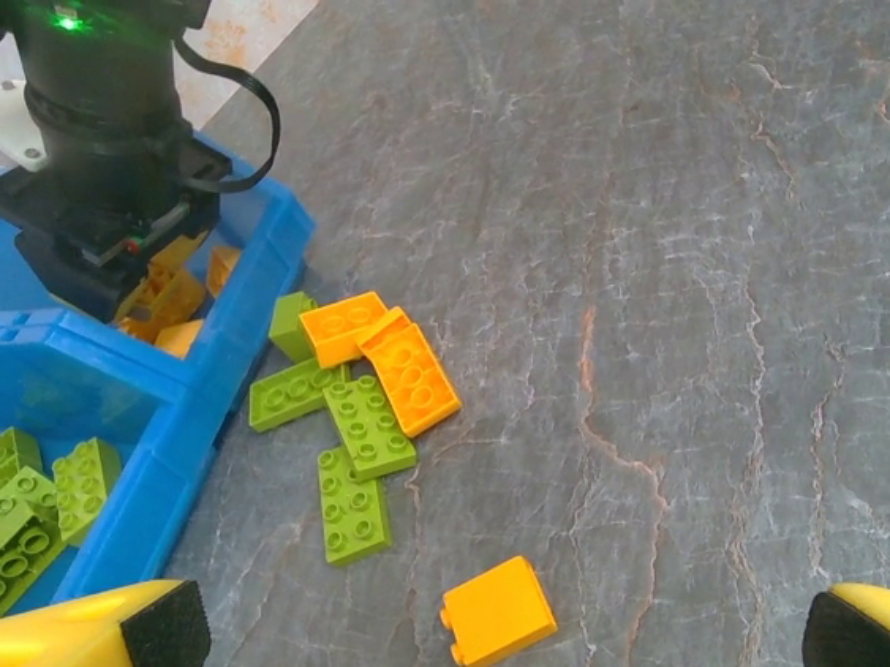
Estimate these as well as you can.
Q1. If we keep only the pixel columns to the right of the orange brick at pixel (332,324)'s center, is the olive-green lego at pixel (86,474)'s center kept?
A1. no

Q2. In a frame centered on the green brick at pixel (290,394) with image x pointing right, is the x coordinate of the olive-green lego at pixel (86,474) positive or negative?
A2. negative

Q3. If this photo were flipped horizontally, would the orange brick at pixel (332,324) appear on the right or left side of the gripper?
A3. right

